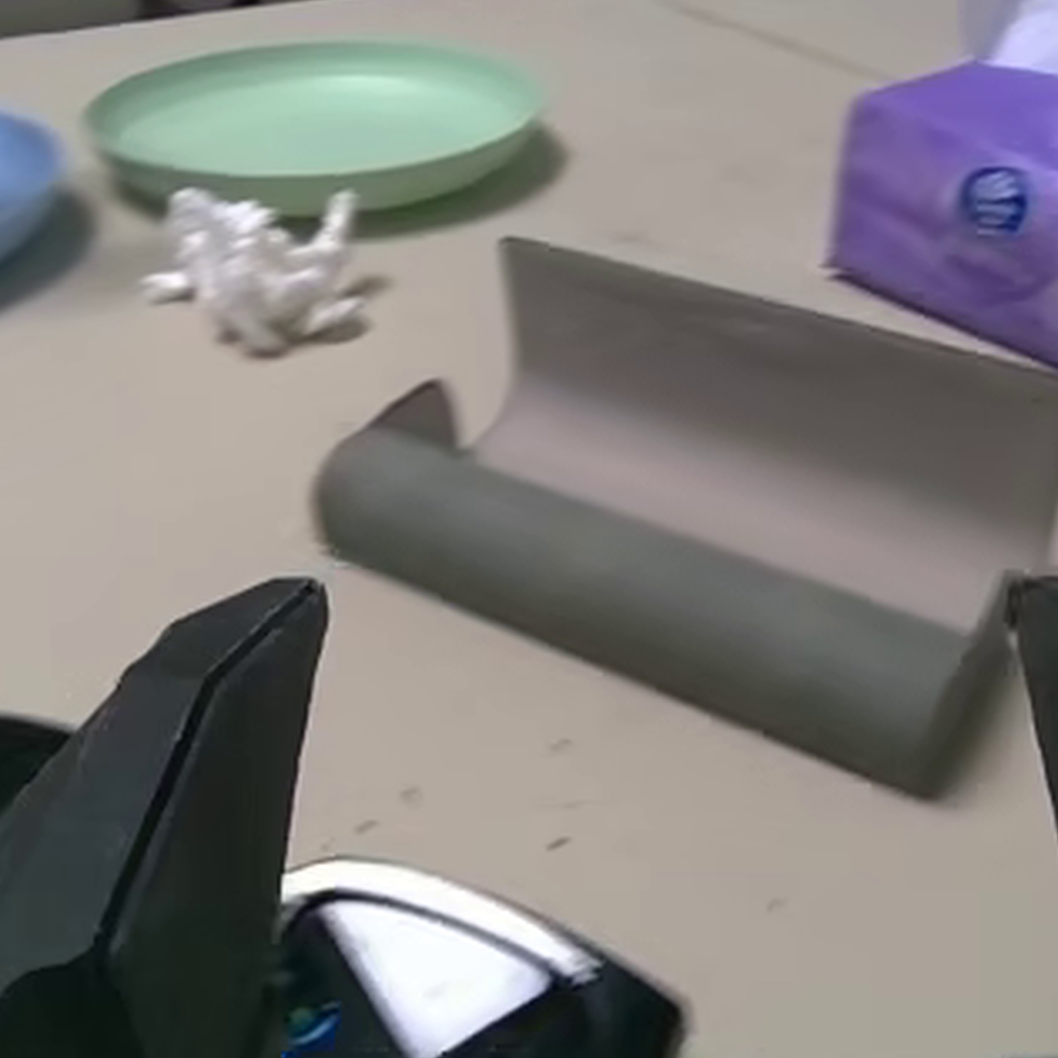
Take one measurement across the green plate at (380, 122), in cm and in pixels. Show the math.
True size ≈ 17.8 cm
Edges: (100, 146), (540, 109)
Apparent size = √((540 - 100)² + (146 - 109)²) = 442 px
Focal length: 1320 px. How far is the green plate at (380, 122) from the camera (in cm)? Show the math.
Depth = focal length × true size / apparent size = 1320 × 17.8 / 442 = 53.2 cm
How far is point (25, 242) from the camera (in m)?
0.47
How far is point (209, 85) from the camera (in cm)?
59.1
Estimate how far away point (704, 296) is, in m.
0.32
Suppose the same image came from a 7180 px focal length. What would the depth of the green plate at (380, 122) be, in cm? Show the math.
Depth = focal length × true size / apparent size = 7180 × 17.8 / 442 = 289.1 cm
